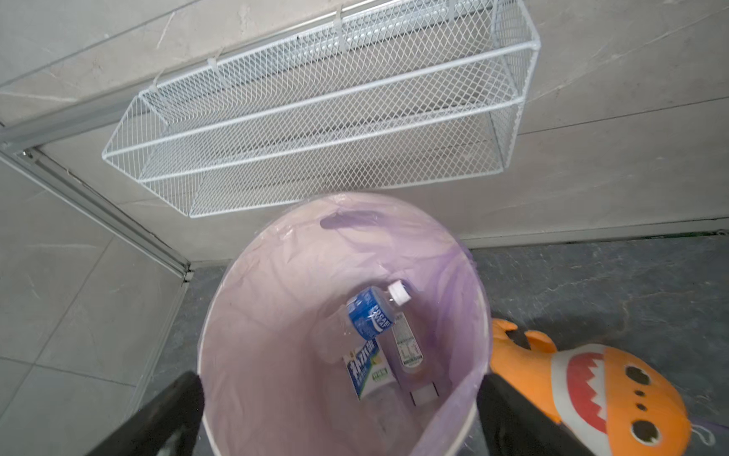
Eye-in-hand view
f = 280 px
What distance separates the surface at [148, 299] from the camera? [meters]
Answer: About 0.682 m.
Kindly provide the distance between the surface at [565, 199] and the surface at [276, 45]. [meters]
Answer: The distance is about 0.498 m.
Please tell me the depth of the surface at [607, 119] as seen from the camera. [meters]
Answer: I'd say 0.390 m.
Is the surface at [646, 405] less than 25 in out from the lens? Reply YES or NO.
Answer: YES
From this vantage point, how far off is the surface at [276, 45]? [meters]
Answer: Approximately 0.303 m.
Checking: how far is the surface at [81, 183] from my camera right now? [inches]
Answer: It's about 21.2 in away.
